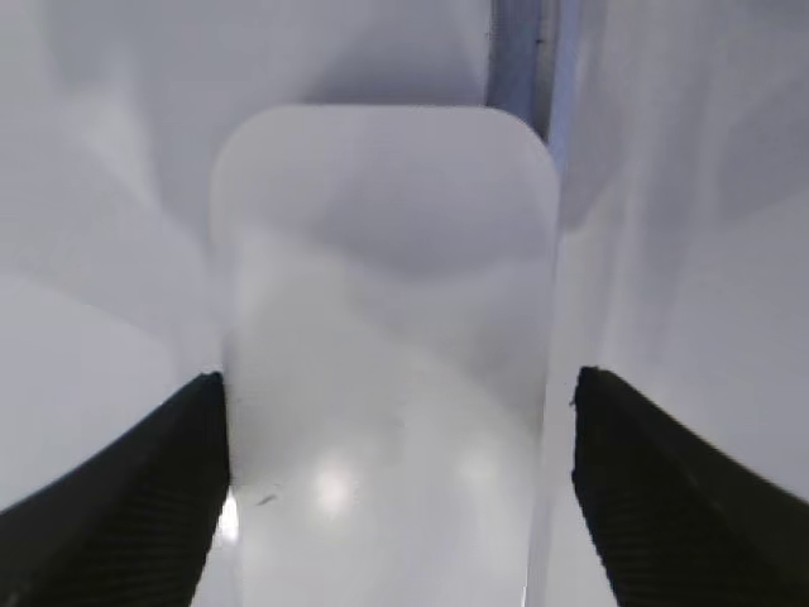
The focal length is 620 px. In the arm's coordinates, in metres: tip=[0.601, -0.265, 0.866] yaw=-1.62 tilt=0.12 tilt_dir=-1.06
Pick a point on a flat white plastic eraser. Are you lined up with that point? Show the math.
Flat white plastic eraser: at (386, 367)
Going straight down, the gripper lands at: (401, 410)
Gap right in the image: about -0.003 m
Gap up in the image: about 0.011 m
Image right, in the arm's axes = (cos(yaw), sin(yaw)) = (cos(-1.62), sin(-1.62)) = (-0.049, -0.999)
Image up, in the arm's axes = (-sin(yaw), cos(yaw)) = (0.999, -0.049)
Move = gap right * image right + gap up * image up = -0.003 * (-0.049, -0.999) + 0.011 * (0.999, -0.049) = (0.011, 0.002) m
Target = tip + move = (0.601, -0.265) + (0.011, 0.002) = (0.612, -0.263) m
Distance to move = sqrt(0.011^2 + 0.002^2) = 0.011 m
Lined up (within 0.02 m)? 0.011 < 0.02, so yes
